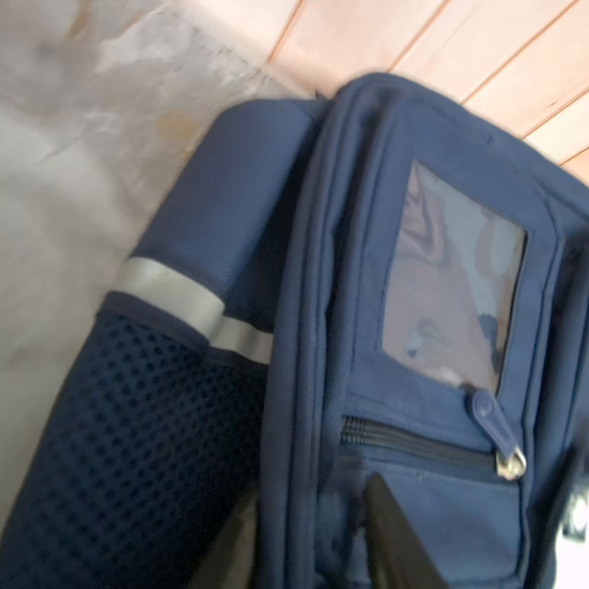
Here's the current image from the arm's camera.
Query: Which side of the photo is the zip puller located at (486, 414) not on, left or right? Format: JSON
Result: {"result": "left"}
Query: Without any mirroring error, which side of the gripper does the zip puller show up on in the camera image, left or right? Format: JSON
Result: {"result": "right"}
